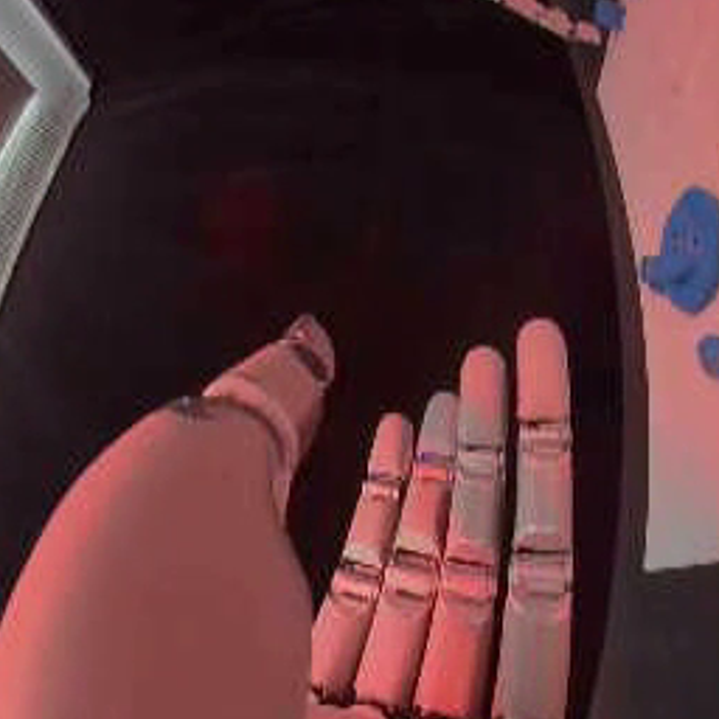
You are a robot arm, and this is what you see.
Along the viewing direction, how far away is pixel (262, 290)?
Its depth is about 31.2 inches.

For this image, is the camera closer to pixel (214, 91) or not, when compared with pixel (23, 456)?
nope

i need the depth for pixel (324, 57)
43.4 inches, roughly.

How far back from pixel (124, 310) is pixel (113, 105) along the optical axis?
That's about 18.8 inches.

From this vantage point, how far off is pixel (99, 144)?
I'd estimate 47.6 inches.

